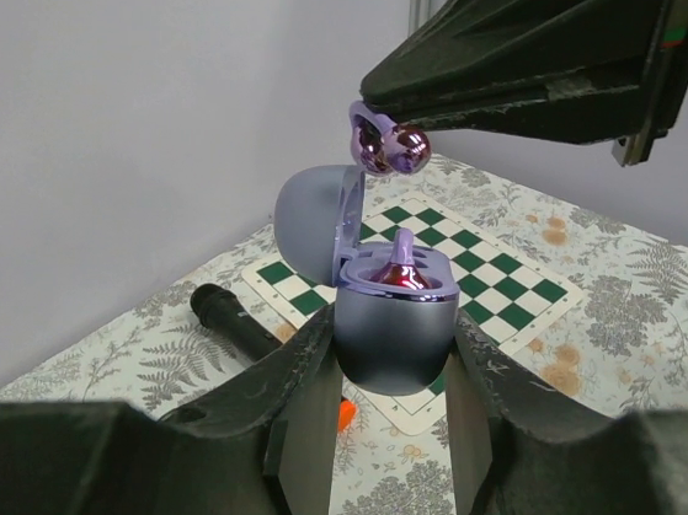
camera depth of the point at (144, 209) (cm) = 64.0
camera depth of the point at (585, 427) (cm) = 6.8
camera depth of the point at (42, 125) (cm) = 51.3
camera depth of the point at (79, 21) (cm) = 49.9
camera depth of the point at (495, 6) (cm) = 15.9
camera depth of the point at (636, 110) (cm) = 15.0
